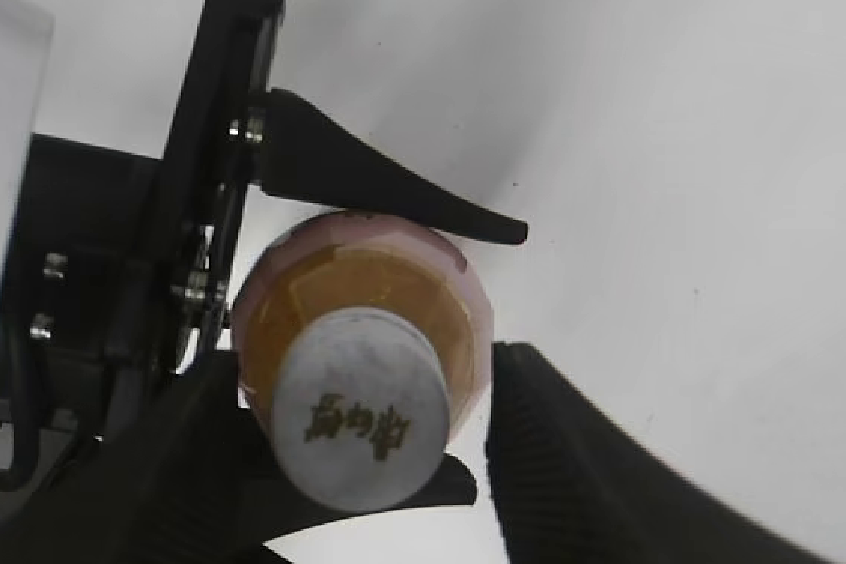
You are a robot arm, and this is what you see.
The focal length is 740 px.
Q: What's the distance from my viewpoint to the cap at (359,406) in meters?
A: approx. 0.117 m
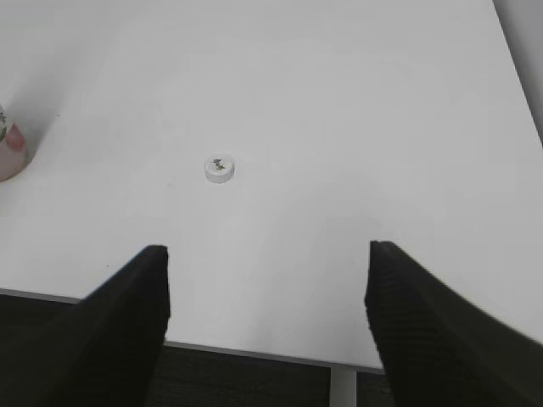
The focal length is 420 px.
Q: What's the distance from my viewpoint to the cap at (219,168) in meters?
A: approx. 0.430 m
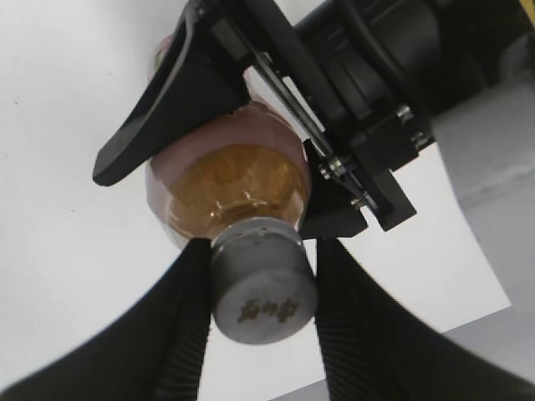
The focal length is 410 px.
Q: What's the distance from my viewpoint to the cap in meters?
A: approx. 0.104 m
